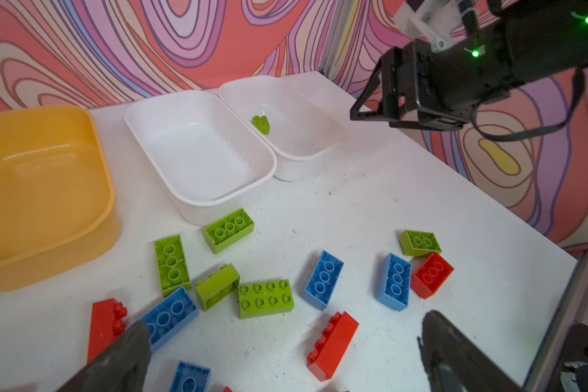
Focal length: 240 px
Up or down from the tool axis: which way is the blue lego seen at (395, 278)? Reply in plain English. In gripper coordinates, pointing straight at the blue lego seen at (395, 278) requires the gripper to move down.
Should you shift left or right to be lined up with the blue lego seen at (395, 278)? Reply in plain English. To bring the tool in line with the blue lego seen at (395, 278), nudge it right.
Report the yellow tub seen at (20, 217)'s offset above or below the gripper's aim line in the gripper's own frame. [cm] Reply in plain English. The gripper's vertical error to the yellow tub seen at (20, 217), expressed in its own frame, is 7.2 cm down.
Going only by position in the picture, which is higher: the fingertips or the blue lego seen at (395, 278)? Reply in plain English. In the picture, the blue lego seen at (395, 278) appears higher than the fingertips.
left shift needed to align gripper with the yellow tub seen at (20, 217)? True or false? True.
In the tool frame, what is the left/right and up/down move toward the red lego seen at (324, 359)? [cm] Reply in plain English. Aligning the claw with the red lego seen at (324, 359) in gripper coordinates takes 6.0 cm to the right and 15.4 cm down.
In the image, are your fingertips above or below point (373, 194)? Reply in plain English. In the image, the fingertips are below point (373, 194).
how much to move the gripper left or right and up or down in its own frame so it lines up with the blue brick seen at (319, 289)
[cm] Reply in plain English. The in-plane displacement from the gripper axis to the blue brick seen at (319, 289) amounts to 7.1 cm to the right and 14.5 cm down.
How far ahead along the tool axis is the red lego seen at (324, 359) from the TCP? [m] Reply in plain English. Depth-wise, along the approach, the red lego seen at (324, 359) lies in front of the fingers by 0.085 m.
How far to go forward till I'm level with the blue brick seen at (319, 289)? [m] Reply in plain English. The axial distance from the jaws to the blue brick seen at (319, 289) is 0.161 m.
